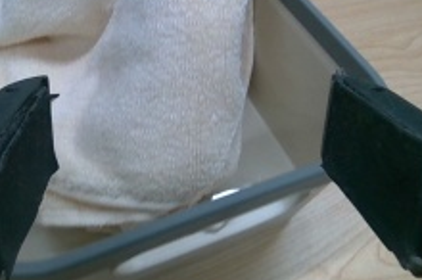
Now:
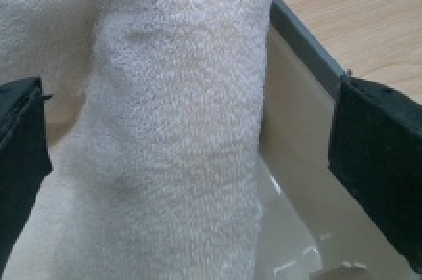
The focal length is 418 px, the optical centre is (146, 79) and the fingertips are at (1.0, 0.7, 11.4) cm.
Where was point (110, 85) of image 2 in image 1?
out of view
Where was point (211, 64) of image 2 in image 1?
out of view
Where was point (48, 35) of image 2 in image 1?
out of view
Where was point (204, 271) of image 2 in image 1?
[196, 118]
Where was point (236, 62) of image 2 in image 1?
out of view
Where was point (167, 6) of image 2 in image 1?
out of view
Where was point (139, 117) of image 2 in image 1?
out of view
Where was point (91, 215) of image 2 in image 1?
[107, 93]
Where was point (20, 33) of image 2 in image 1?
out of view
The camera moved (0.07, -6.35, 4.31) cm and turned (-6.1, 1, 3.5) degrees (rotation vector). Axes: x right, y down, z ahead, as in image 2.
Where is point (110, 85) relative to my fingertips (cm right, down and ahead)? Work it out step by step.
Match in image 1: out of view, so can't triangulate
Depth by eye ≈ 13.6 cm
Right of the camera = (x − centre x) × depth / focal length = (110 − 146) × 13.6 / 418 = -1.2 cm
Down from the camera = (y − centre y) × depth / focal length = (85 − 79) × 13.6 / 418 = 0.2 cm
Offset = (right, down, depth) − fingertips = (-1.2, 0.2, 13.6) − (1.0, 0.7, 11.4) = (-2.2, -0.5, 2.2) cm
If I closed now, would that point be between the fingertips? no
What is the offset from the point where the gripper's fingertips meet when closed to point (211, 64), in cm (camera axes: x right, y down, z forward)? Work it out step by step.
Match in image 1: out of view, so can't triangulate
Depth by eye ≈ 12.3 cm
Right of the camera = (x − centre x) × depth / focal length = (211 − 146) × 12.3 / 418 = 1.9 cm
Down from the camera = (y − centre y) × depth / focal length = (64 − 79) × 12.3 / 418 = -0.4 cm
Offset = (right, down, depth) − fingertips = (1.9, -0.4, 12.3) − (1.0, 0.7, 11.4) = (0.9, -1.1, 0.9) cm
If I closed now, would that point be between the fingertips? maybe
